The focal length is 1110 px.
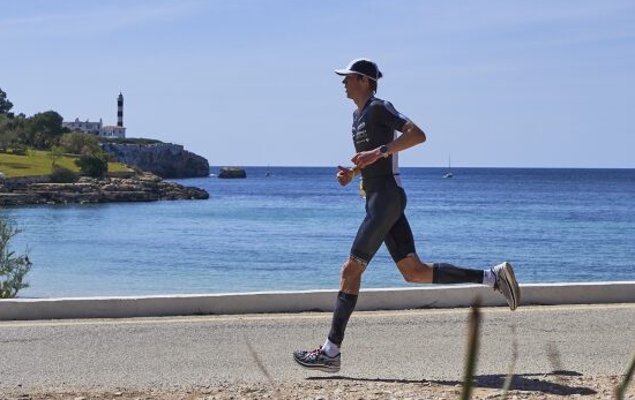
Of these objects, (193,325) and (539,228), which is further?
(539,228)

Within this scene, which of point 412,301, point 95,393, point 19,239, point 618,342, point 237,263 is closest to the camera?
point 95,393

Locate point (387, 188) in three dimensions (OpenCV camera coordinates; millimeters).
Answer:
(447, -74, 7120)

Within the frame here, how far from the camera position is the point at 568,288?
9.84 metres

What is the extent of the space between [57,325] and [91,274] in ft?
81.2

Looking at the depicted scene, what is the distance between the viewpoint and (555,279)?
31.9 m

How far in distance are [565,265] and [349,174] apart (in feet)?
101

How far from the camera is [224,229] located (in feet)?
193

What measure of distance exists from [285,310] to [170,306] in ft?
3.24

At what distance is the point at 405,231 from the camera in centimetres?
737

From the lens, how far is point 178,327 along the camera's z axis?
889cm

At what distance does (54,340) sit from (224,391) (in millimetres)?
2344

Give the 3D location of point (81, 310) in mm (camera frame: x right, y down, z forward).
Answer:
(-2002, 940, 9523)

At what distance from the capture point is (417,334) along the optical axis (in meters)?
8.42

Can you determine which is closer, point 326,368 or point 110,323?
point 326,368

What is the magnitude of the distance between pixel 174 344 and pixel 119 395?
175cm

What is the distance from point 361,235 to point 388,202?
27 cm

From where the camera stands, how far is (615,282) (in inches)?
393

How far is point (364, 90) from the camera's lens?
7.32 metres

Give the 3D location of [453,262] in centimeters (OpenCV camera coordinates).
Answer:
(464, 213, 3806)

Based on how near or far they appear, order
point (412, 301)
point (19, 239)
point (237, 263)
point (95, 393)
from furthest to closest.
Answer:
point (19, 239) > point (237, 263) > point (412, 301) > point (95, 393)

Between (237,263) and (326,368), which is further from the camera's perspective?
(237,263)

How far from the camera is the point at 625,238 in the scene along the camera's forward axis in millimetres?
50574
